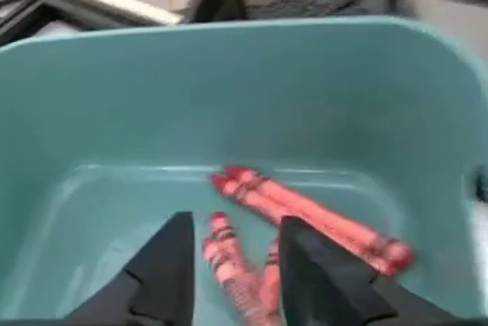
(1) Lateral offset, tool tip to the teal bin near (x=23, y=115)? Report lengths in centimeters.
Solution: I'd say 9.2 cm left.
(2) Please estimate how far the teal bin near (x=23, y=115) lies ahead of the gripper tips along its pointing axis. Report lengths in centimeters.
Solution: Looks like 11.0 cm.
